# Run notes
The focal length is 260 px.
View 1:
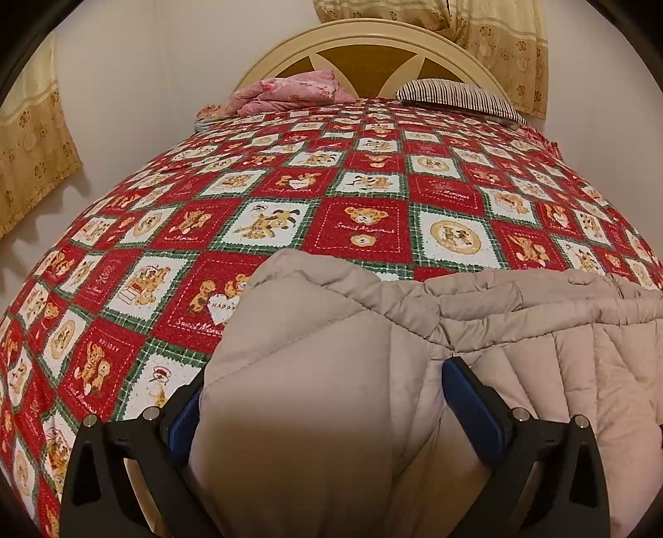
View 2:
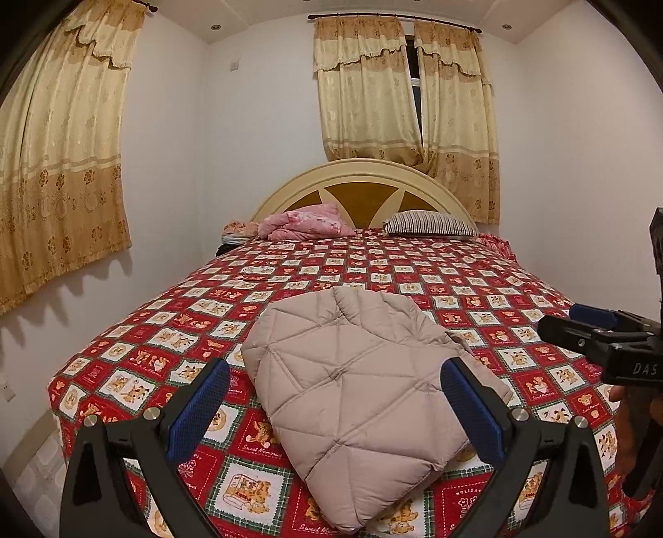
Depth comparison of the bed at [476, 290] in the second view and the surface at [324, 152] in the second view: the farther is the surface at [324, 152] in the second view.
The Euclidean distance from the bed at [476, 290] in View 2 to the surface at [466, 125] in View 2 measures 1595 mm.
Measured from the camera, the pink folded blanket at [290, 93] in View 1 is 862 mm away.
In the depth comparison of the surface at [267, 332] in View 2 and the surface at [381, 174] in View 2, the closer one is the surface at [267, 332] in View 2.
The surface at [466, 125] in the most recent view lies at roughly 1531 mm from the camera.
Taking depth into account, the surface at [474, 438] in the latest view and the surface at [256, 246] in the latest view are 1480 mm apart.
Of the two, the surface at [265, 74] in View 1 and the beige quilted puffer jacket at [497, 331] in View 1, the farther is the surface at [265, 74] in View 1.
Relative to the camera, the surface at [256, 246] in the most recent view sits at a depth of 1437 mm.
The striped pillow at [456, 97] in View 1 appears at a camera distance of 821 mm.
